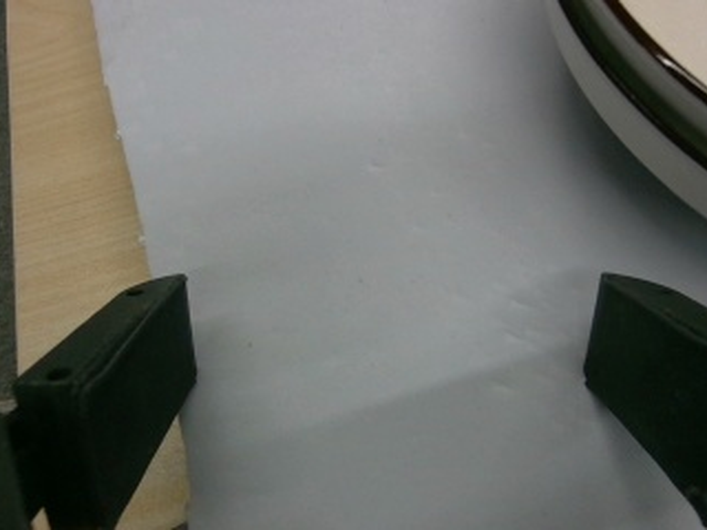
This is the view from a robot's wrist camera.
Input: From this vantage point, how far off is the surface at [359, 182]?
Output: Approx. 4.6 in.
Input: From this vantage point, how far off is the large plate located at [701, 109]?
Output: Approx. 3.0 in.
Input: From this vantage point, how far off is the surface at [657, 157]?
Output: Approx. 3.5 in.
